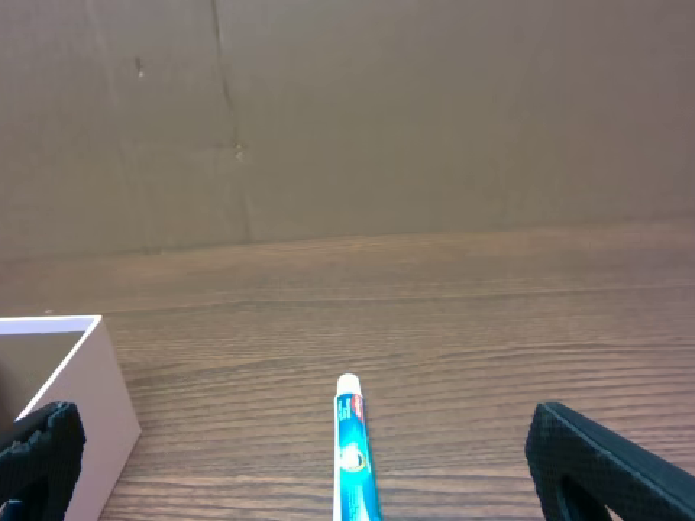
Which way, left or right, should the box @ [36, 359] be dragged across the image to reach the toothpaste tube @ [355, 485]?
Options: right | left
right

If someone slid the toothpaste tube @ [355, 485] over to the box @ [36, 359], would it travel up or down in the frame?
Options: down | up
up

